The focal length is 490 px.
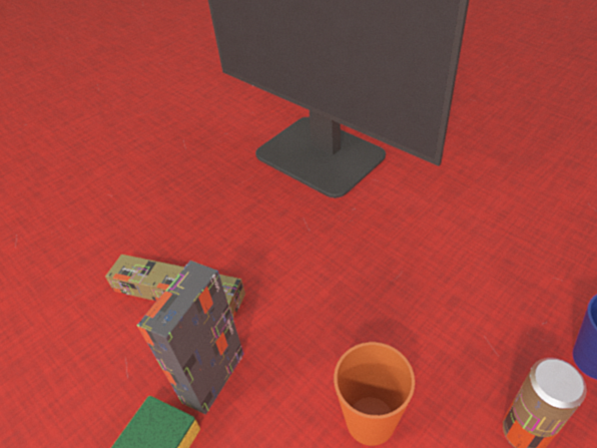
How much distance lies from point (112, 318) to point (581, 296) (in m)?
0.688

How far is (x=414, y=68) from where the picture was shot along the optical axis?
2.234ft

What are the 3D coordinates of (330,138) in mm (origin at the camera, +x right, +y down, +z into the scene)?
(60, -161, 917)

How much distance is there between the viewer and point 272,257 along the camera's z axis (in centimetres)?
79.0

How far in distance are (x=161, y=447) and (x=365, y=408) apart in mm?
241

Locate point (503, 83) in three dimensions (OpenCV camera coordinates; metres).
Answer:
(0.475, -0.325, 1.095)

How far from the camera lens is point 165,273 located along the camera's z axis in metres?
0.734

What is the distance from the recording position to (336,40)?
0.749 metres

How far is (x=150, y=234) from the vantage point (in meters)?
0.846

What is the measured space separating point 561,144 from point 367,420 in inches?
28.29

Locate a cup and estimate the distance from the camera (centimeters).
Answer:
(373, 390), 60.3 centimeters

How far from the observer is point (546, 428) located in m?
0.498

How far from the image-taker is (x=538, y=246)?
29.99 inches

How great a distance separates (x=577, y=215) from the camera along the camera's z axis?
2.622 ft

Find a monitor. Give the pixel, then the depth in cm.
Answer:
[338,36], 74.2 cm
